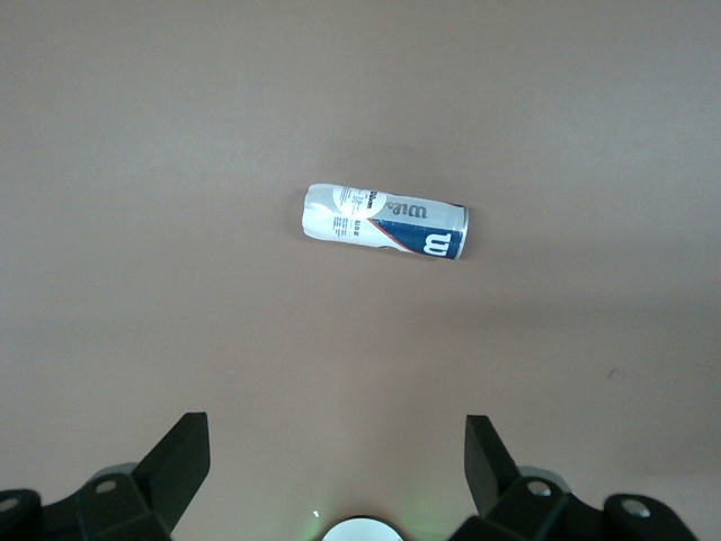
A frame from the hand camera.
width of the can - 71 millimetres
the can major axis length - 207 millimetres
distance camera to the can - 556 millimetres
